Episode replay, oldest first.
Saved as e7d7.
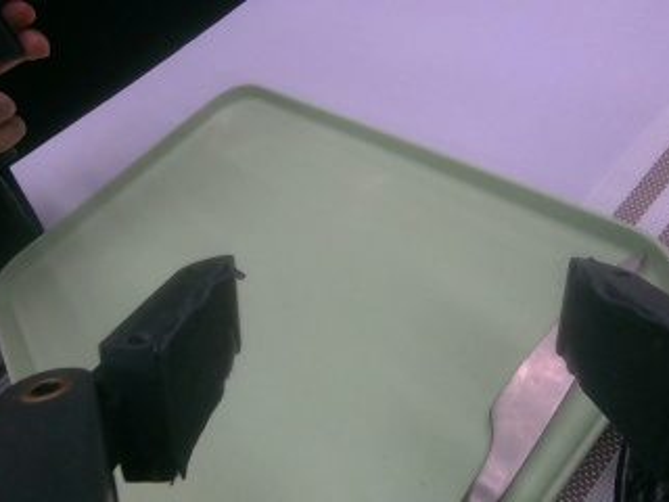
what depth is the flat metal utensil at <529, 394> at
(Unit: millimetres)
177 mm
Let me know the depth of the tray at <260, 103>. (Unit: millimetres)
392 mm
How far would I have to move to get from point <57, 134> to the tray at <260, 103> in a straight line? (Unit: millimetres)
264 mm
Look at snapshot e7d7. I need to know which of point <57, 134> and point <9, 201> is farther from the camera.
point <57, 134>
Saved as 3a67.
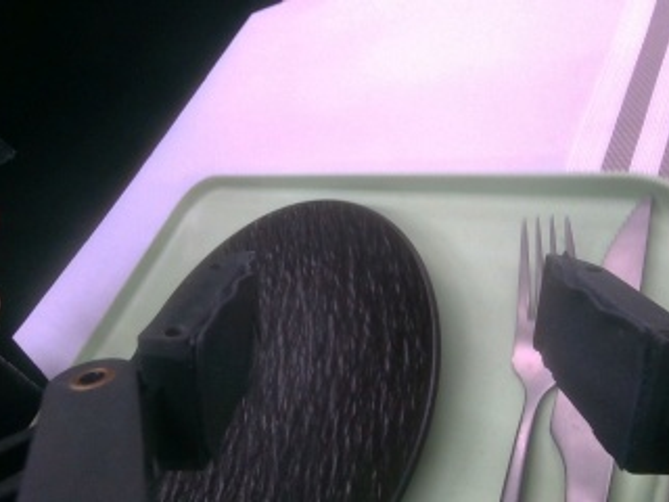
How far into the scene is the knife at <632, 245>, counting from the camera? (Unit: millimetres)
166 mm
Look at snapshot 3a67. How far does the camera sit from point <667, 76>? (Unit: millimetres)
201 mm
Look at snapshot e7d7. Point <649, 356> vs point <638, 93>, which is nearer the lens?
point <649, 356>
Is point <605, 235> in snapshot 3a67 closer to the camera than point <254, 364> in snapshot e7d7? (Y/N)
Y
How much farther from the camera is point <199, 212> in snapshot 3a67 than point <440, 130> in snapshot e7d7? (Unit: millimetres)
94 mm
